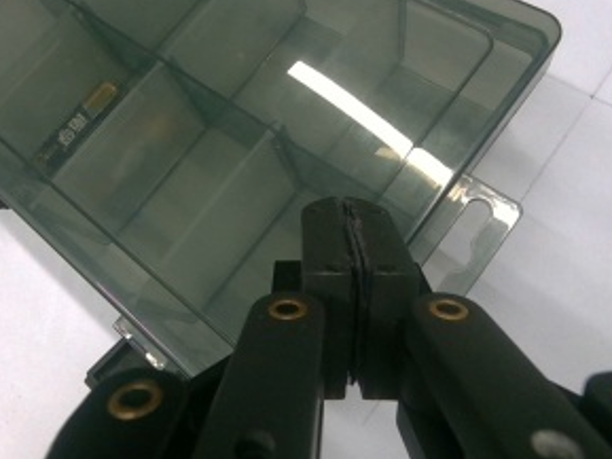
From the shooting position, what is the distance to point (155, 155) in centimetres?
17.1

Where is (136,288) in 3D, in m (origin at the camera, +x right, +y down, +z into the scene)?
(-0.047, 0.016, 0.127)

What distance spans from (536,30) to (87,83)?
0.535ft

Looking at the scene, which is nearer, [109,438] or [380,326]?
[109,438]

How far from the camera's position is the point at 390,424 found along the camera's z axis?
0.467ft

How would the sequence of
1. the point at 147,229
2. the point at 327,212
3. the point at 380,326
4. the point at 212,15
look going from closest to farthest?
the point at 380,326 < the point at 327,212 < the point at 212,15 < the point at 147,229

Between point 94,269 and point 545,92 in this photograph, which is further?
point 545,92

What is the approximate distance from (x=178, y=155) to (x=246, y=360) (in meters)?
0.135

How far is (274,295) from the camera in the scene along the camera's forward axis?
77 mm

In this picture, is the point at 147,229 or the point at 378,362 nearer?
the point at 378,362

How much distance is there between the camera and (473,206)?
4.84 inches

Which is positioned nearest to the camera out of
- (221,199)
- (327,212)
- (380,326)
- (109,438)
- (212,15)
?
(109,438)

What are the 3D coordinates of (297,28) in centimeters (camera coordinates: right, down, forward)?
(-0.4, -8.4, 19.2)

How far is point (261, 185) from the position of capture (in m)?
0.144

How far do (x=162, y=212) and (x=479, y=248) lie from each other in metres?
0.117

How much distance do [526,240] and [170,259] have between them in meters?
0.113

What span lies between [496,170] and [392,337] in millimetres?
102

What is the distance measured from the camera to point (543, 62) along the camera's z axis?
0.403 ft

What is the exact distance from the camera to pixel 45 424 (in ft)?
0.532

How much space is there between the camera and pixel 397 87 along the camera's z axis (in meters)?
0.176

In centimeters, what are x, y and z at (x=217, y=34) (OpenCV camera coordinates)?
(-3.1, -6.8, 16.1)

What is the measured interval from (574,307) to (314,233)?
0.098 meters

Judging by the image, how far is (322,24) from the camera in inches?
7.49
